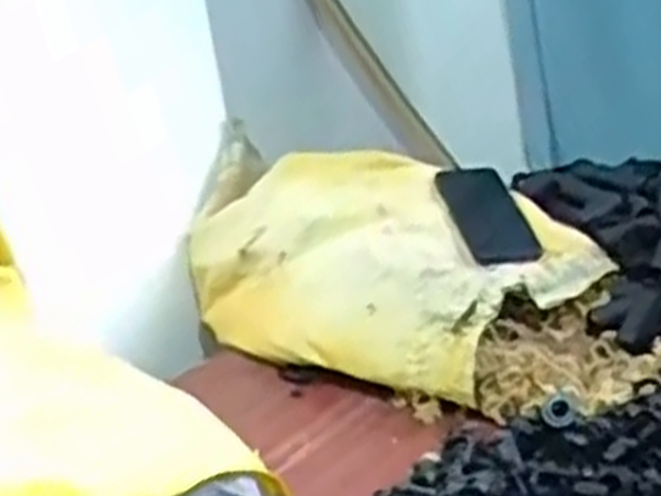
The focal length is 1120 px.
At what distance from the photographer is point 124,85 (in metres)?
1.532

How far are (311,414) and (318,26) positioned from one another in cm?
109.4

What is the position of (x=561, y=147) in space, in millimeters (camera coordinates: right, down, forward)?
(392, -171, 1889)

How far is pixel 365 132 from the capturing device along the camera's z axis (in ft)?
6.878

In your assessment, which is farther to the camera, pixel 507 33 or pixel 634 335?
pixel 507 33

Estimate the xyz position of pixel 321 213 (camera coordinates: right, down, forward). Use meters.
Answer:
(-0.011, -0.040, 1.302)

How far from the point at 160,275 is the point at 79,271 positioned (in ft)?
0.406

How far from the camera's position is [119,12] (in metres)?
1.494

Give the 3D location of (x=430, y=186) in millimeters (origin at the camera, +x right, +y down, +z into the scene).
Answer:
(116, -71, 1293)

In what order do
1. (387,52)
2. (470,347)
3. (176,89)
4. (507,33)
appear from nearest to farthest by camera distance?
(470,347)
(176,89)
(507,33)
(387,52)

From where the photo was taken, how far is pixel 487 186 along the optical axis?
51.94 inches

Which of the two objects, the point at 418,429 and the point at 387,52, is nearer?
the point at 418,429

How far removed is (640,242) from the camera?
45.66 inches

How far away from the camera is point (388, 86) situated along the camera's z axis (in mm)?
2074

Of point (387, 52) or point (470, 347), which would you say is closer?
point (470, 347)

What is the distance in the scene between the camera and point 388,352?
3.691ft

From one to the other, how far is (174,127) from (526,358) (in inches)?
26.68

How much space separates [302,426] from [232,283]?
35.2 cm

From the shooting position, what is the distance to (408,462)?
3.216 feet

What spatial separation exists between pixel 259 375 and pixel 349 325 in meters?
0.150

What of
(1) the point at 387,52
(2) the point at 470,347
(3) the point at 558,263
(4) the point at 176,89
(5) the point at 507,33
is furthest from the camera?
(1) the point at 387,52

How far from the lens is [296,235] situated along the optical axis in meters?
1.316

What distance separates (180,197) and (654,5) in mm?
803
